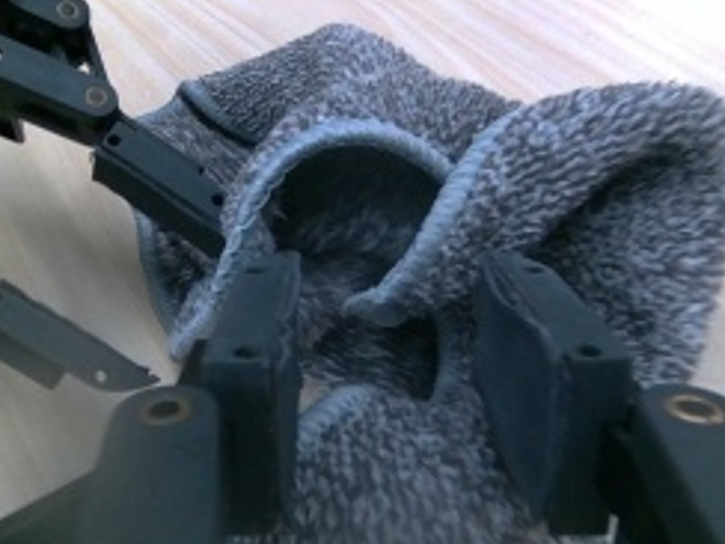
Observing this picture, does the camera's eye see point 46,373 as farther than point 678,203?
Yes

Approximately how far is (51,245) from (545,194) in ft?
0.571

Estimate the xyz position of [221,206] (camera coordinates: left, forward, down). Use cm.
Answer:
(3.4, 15.4, -1.6)

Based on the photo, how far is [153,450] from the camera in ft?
0.202

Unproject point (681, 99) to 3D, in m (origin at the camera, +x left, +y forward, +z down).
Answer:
(-0.049, 0.100, -0.026)

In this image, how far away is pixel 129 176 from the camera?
0.501ft

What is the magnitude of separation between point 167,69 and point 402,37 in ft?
0.307

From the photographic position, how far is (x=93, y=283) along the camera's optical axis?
201mm

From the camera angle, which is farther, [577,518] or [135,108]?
[135,108]

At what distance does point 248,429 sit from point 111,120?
105 millimetres

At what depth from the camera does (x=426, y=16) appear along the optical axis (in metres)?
0.239

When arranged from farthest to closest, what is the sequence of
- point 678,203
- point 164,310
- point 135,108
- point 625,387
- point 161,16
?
point 161,16, point 135,108, point 164,310, point 678,203, point 625,387

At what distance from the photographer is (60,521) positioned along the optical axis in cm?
6.0

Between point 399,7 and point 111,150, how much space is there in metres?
0.140

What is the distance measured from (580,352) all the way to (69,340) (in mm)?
103

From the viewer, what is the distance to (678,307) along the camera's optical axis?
0.105 metres

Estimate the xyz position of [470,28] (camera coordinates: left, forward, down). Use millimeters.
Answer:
(-38, 231, -87)

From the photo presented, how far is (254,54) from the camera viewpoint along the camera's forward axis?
0.247 metres

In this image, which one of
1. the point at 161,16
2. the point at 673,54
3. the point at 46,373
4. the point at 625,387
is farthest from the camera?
the point at 161,16

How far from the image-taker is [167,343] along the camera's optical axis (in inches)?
7.09

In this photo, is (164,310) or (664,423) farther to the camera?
(164,310)

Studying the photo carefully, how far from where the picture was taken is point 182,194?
153 mm
